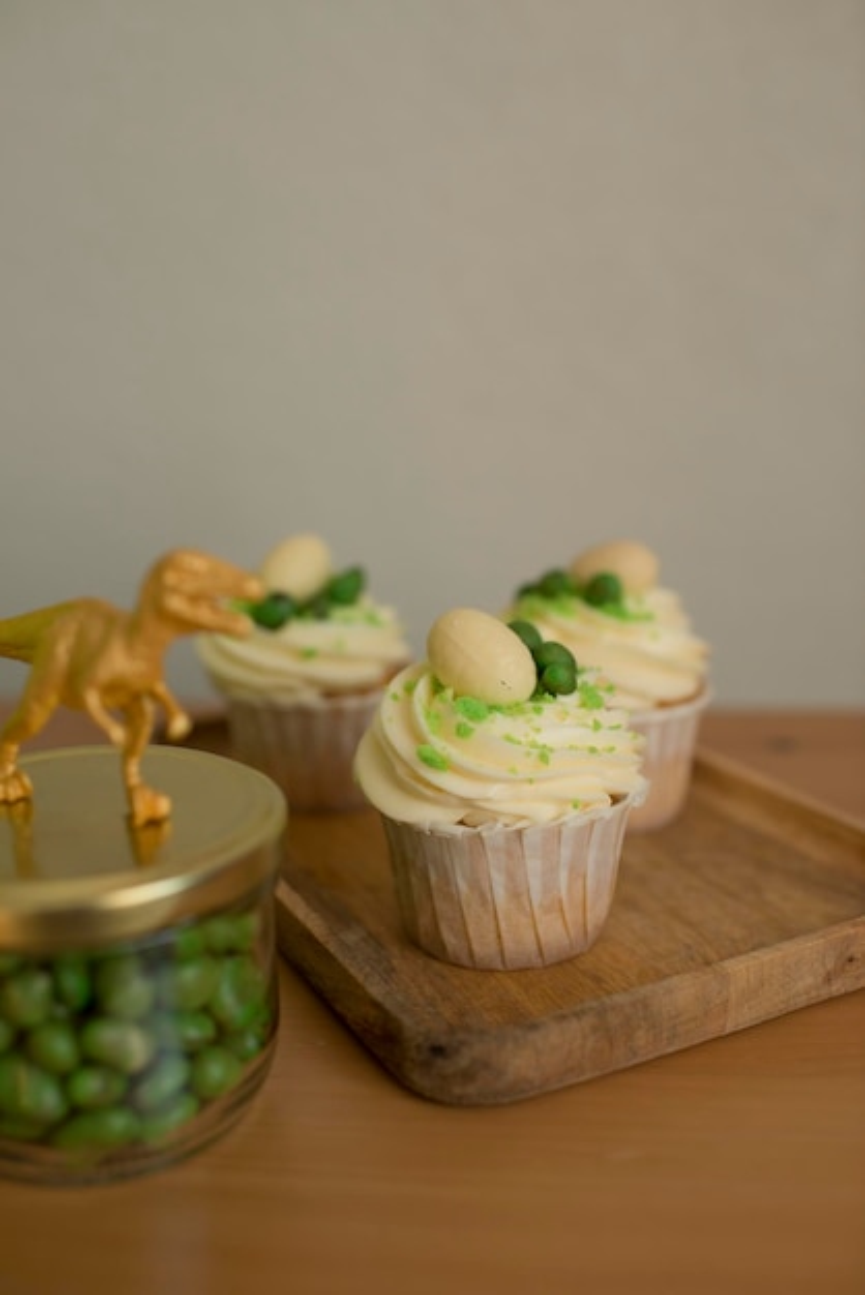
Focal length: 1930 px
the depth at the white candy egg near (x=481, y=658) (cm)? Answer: Around 47.0 cm.
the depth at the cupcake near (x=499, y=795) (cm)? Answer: Around 46.3 cm.
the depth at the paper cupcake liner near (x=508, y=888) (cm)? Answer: Around 47.3 cm.
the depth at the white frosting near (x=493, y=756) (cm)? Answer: Around 46.6 cm.
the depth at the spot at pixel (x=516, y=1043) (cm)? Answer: Around 42.3 cm.
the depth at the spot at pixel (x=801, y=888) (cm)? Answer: Around 52.3 cm.
